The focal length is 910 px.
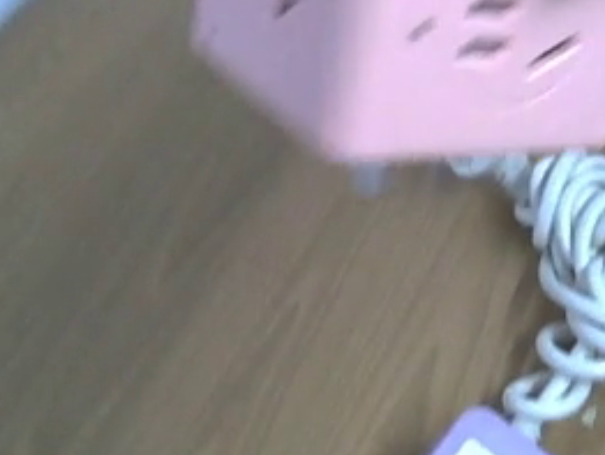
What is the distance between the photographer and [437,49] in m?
0.13

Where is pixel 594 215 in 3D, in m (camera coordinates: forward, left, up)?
(0.382, -0.125, 0.005)

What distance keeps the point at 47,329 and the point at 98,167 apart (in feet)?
0.35

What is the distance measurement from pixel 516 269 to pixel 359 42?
0.31 meters

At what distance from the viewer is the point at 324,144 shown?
13.3 cm

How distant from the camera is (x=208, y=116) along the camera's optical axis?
0.53m

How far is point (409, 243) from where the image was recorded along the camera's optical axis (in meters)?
0.44

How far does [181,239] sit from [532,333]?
0.18m

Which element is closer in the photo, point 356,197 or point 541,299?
point 541,299

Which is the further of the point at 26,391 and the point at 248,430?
the point at 26,391

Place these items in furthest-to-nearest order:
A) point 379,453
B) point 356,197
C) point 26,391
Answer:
point 356,197
point 26,391
point 379,453

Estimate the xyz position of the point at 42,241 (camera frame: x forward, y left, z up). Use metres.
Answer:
(0.489, 0.137, -0.008)

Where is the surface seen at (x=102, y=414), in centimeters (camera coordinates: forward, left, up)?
(41.3, 9.0, -8.5)

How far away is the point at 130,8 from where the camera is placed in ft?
2.00

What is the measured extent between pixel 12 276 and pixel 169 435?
13.6 cm

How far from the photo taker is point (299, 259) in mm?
449

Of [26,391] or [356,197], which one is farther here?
[356,197]

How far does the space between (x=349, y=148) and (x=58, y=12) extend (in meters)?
0.54

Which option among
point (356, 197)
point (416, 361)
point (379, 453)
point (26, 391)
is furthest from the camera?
point (356, 197)

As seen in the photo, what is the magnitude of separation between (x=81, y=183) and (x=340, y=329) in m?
0.18

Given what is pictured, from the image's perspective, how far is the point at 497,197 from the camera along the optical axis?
450mm

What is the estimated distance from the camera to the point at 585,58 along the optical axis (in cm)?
14.1

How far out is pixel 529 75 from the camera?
5.44 inches
